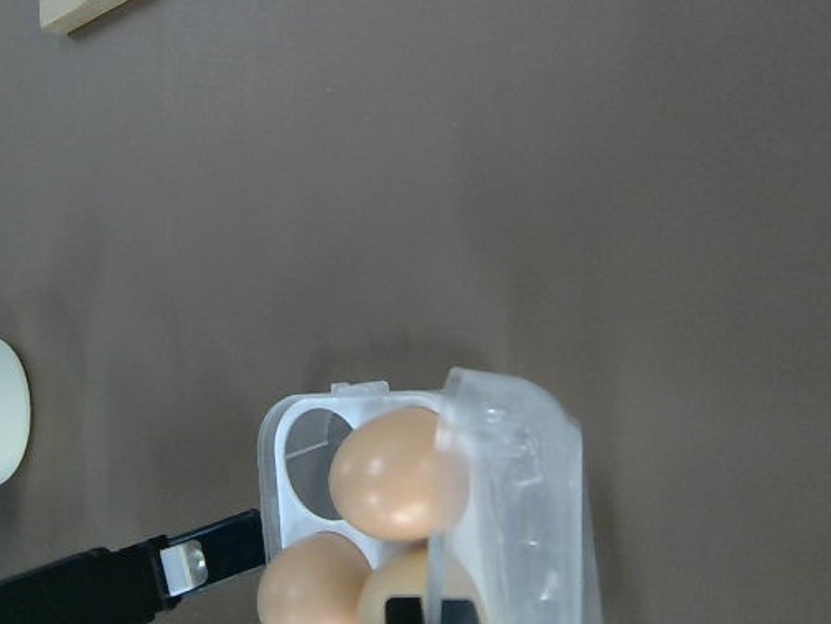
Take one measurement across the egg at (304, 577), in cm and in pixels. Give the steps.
Real size: about 3.9 cm
Endpoints: (261, 577), (366, 577)
Size in pixels = 366 - 261 = 105 px
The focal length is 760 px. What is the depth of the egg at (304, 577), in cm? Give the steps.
Depth = focal length * real size / size in pixels = 760 * 3.9 / 105 = 28.2 cm
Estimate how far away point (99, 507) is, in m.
0.44
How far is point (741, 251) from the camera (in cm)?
23.7
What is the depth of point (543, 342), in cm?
27.6
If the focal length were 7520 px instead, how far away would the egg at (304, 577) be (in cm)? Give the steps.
Depth = focal length * real size / size in pixels = 7520 * 3.9 / 105 = 279.3 cm
